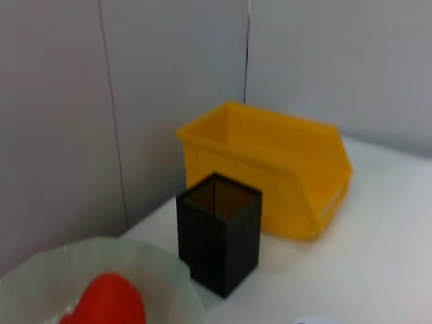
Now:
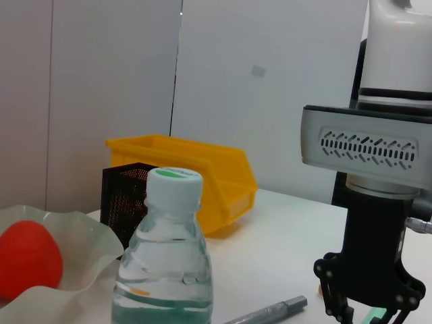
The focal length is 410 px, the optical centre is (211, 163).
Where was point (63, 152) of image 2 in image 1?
[132, 143]
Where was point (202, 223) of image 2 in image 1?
[288, 228]
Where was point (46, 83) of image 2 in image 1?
[103, 79]
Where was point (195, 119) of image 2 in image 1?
[274, 58]
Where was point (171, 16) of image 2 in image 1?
out of view
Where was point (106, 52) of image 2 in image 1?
[166, 15]
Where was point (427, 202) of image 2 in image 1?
out of view
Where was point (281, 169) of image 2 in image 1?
[379, 116]
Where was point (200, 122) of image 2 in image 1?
[279, 62]
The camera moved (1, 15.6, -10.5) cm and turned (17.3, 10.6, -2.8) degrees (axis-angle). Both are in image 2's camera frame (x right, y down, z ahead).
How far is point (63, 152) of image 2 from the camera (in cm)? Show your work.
Match in image 1: (132, 143)
Lens distortion: small
Corrected for the turn = (132, 143) rotated by (-17.3, -10.6, 2.8) degrees = (43, 266)
Parallax in y = 266 - 152 = 114 px
Pixels from centre = 266 - 163 = 103 px
Depth = (focal length * move down - pixels from centre * move ahead) / parallax = (410 * 15.6 - 103 * (-10.5)) / 114 = (6396 - (-1081.5)) / 114 = 7477.5 / 114 = 65.6 cm
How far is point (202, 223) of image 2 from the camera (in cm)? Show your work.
Match in image 1: (288, 228)
Lens distortion: small
Corrected for the turn = (288, 228) rotated by (-17.3, -10.6, 2.8) degrees = (208, 366)
Parallax in y = 366 - 223 = 143 px
Pixels from centre = 366 - 163 = 203 px
Depth = (focal length * move down - pixels from centre * move ahead) / parallax = (410 * 15.6 - 203 * (-10.5)) / 143 = (6396 - (-2131.5)) / 143 = 8527.5 / 143 = 59.6 cm
